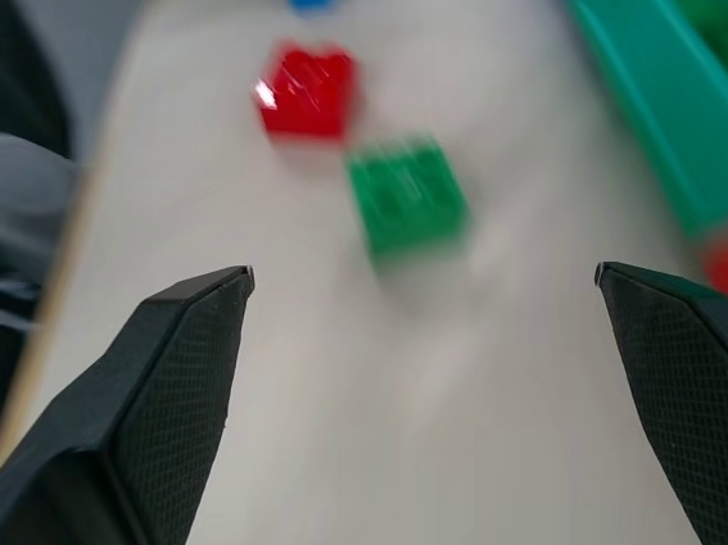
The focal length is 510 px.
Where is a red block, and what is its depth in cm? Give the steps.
Pixel: (303, 94)
Endpoints: (255, 89), (353, 97)
Size in the image = √((353 − 255)² + (97 − 89)²) = 98 px
Actual size ≈ 3.8 cm
Depth = focal length × actual size / size in the image = 510 × 3.8 / 98 = 19.8 cm
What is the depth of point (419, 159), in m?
0.170
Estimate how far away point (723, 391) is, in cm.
6.5
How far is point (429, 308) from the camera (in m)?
0.168
